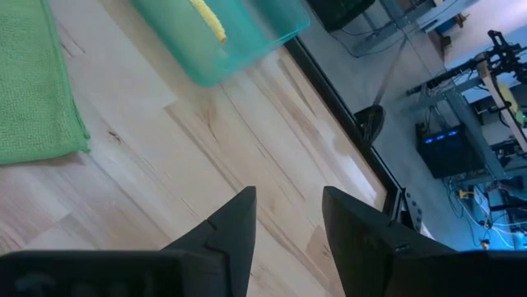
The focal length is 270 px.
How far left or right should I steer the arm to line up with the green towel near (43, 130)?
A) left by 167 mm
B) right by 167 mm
A)
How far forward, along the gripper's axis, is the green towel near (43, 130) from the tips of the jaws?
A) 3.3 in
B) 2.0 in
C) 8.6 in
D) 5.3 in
A)
